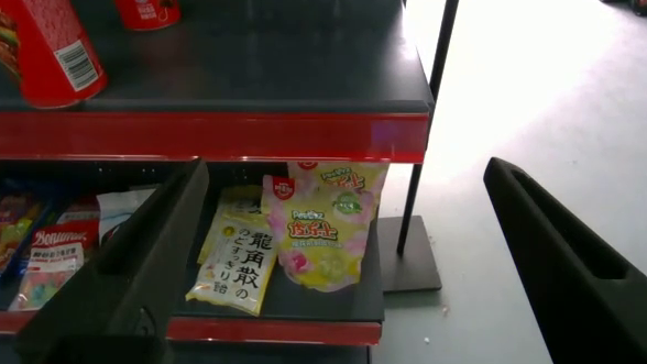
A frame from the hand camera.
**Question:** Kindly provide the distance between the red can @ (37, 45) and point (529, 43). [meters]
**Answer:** 2.44 m.

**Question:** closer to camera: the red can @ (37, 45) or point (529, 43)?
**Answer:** The red can @ (37, 45).

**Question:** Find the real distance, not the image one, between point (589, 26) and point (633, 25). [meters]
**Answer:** 0.26 m.

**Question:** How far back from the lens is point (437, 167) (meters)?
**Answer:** 1.52 m.

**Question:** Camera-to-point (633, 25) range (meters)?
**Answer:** 2.22 m.

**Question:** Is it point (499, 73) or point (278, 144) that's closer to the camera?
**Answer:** Point (278, 144).

